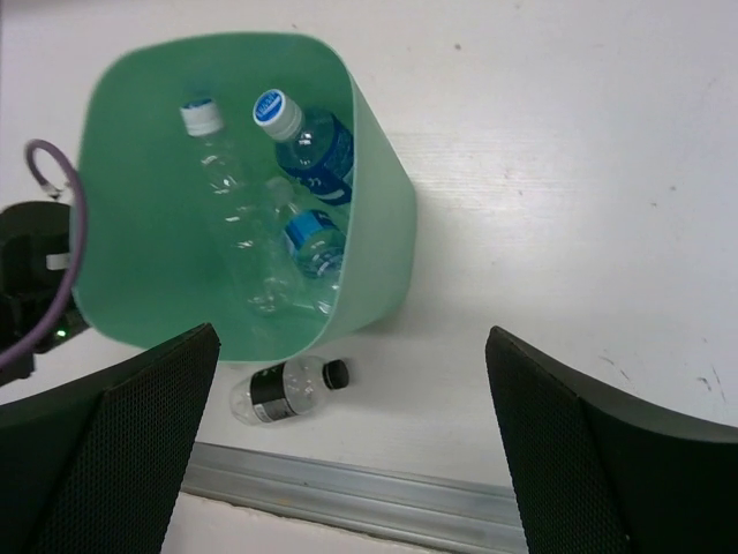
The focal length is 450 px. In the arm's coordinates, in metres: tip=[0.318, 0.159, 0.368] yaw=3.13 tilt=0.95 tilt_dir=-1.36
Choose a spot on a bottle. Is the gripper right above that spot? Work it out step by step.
Bottle: pixel (283, 391)
Spot straight below the gripper: (457, 309)
Offset right in the image ≈ -0.178 m
Offset up in the image ≈ -0.089 m
Image right, in the arm's axes = (cos(yaw), sin(yaw)) = (cos(3.13), sin(3.13)) = (-1.000, 0.012)
Image up, in the arm's axes = (-sin(yaw), cos(yaw)) = (-0.012, -1.000)
Move = offset right · image right + offset up · image up = -0.178 · (-1.000, 0.012) + (-0.089) · (-0.012, -1.000) = (0.179, 0.087) m
New position = tip + move = (0.318, 0.159) + (0.179, 0.087) = (0.497, 0.246) m
Distance to move = √(0.179² + 0.087²) = 0.199 m
Lined up (within 0.02 m)? 0.199 ≥ 0.02, so no
